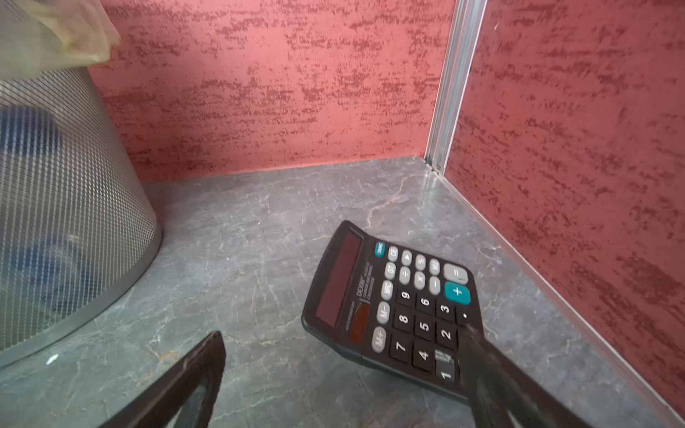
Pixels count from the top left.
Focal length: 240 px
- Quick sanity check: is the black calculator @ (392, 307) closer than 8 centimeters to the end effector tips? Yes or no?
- No.
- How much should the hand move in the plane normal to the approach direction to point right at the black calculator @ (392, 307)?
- Right by 4.8 centimeters, down by 7.6 centimeters.
